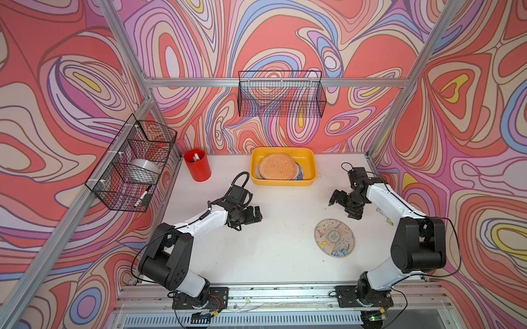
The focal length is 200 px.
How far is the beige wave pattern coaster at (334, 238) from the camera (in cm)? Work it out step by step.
Real span: about 16.9 cm
Edge pixels: (334, 219), (334, 256)
Span in pixels = 256 - 219 = 37 px
Depth = focal length * real span / span in pixels = 200 * 16.9 / 37 = 91.4 cm
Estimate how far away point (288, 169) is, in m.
1.11
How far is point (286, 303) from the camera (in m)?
0.74
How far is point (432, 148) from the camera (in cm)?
79.8
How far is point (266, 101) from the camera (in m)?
1.02
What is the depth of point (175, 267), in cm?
43.5
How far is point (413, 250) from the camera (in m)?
0.46
